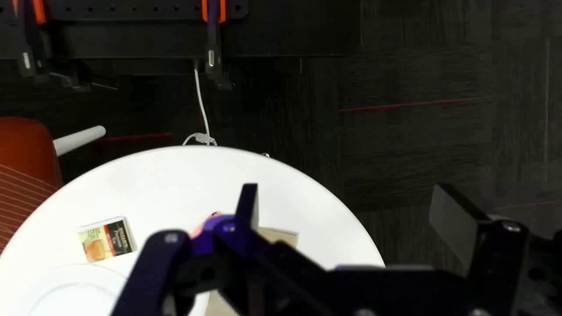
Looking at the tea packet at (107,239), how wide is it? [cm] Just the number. 6.2
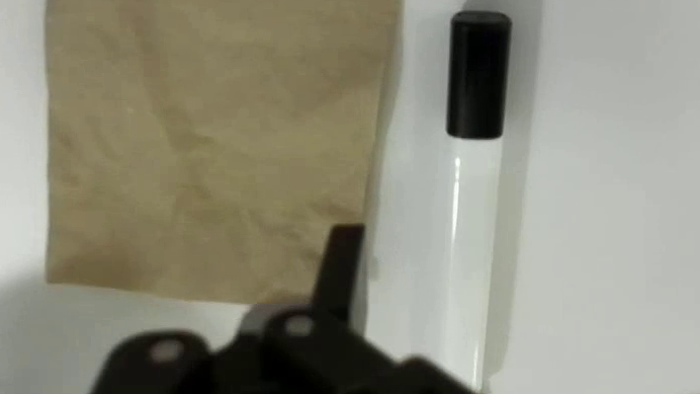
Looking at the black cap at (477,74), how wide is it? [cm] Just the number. 1.7
